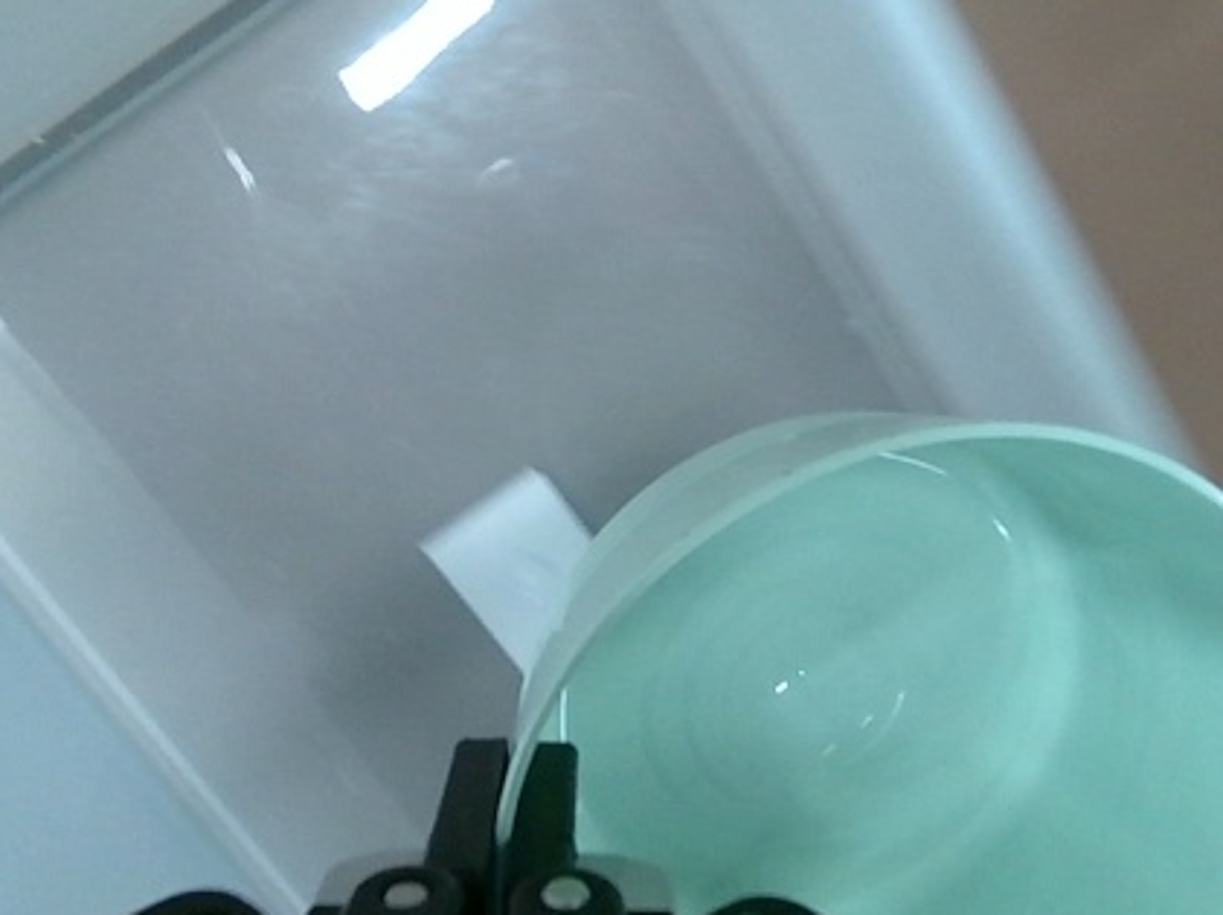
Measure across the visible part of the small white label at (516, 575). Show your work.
Real span ≈ 3.6 cm
Endpoints: (470, 613), (582, 524)
Span in the image = √((582 - 470)² + (613 - 524)²) = 143 px
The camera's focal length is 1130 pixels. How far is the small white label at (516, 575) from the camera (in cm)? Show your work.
Distance from the camera = focal length × real span / span in the image = 1130 × 3.6 / 143 = 28.4 cm
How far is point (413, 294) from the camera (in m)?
0.261
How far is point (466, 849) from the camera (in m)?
0.130
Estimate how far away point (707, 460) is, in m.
0.183
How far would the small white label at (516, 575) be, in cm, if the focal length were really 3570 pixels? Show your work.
Distance from the camera = focal length × real span / span in the image = 3570 × 3.6 / 143 = 89.9 cm
